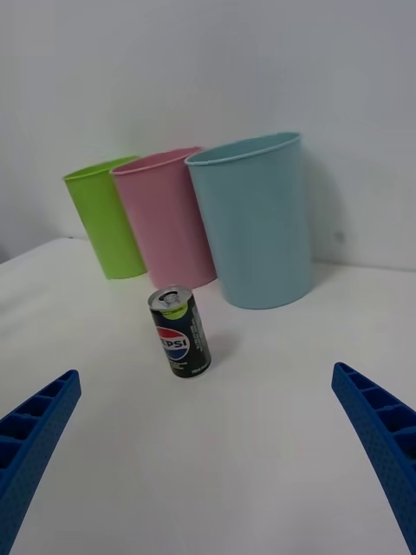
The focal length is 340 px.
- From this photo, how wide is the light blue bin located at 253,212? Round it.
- Approx. 14 centimetres
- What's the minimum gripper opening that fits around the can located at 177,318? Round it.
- Approx. 5 centimetres
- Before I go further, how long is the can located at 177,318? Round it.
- Approx. 11 centimetres
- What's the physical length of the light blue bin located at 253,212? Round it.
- Approx. 26 centimetres
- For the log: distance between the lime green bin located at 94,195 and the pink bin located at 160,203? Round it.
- Approx. 17 centimetres
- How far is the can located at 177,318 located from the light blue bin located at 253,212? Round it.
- Approx. 17 centimetres
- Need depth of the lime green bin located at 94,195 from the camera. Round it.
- Approx. 64 centimetres
